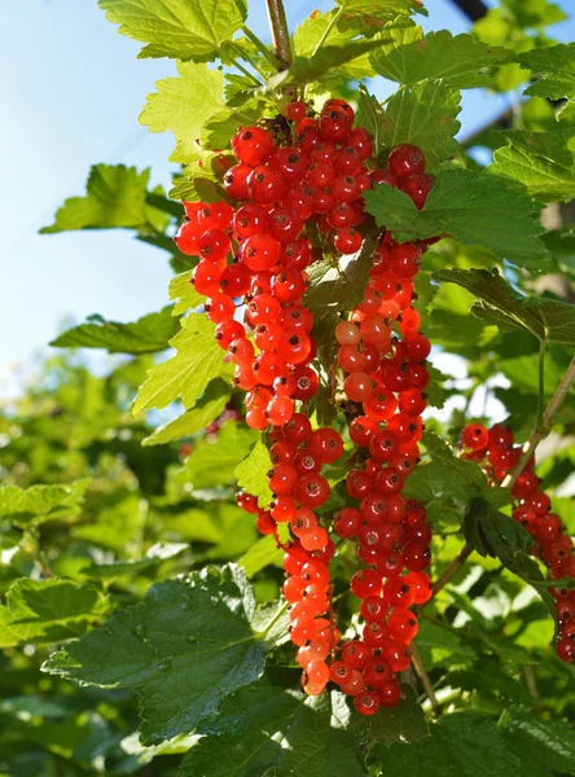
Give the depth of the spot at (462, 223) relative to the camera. 25.4 centimeters
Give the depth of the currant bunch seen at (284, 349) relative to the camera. 25.9 centimeters
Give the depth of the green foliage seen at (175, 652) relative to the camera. 28.7 centimeters
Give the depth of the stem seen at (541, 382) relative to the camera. 29.2 centimeters
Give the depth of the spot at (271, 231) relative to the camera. 26.0 centimeters
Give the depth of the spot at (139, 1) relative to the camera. 27.0 centimeters
